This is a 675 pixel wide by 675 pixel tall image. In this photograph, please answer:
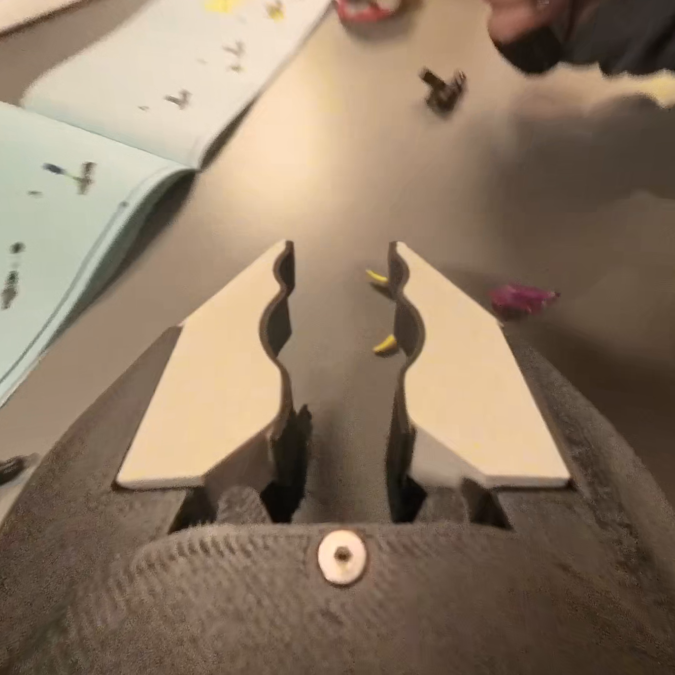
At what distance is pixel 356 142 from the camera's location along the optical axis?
0.214 m

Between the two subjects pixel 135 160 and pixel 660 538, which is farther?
pixel 135 160

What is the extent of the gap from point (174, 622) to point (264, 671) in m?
0.012

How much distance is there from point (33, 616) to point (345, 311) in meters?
0.138

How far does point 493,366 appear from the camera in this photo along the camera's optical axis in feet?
0.276

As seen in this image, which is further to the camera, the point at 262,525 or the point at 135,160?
the point at 135,160

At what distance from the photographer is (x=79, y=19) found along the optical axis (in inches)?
10.40

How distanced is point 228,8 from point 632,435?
1.167ft

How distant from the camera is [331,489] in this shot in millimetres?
152

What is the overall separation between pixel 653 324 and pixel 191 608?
0.653ft

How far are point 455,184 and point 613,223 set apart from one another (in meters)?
0.080

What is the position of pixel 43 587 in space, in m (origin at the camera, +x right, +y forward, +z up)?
(-0.037, 0.056, -0.031)

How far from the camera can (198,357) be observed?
87 mm

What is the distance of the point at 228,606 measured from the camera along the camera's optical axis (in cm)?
5.1

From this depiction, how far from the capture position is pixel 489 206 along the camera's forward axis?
19.6 cm

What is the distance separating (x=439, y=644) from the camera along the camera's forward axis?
48mm

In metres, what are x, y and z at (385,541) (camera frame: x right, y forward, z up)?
(0.006, 0.056, -0.026)

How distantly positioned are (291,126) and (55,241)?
13.6 centimetres

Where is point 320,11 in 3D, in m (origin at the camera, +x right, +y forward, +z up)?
(-0.012, 0.258, 0.237)

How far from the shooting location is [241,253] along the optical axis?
0.190m
